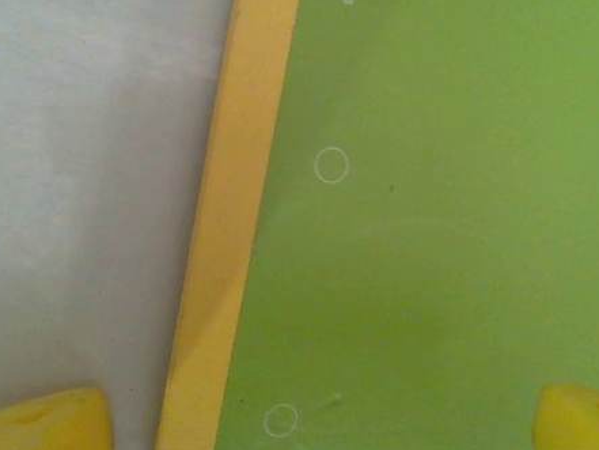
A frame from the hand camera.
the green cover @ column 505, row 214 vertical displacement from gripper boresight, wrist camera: 2.5 cm up
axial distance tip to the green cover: 2.8 cm
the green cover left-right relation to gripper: right
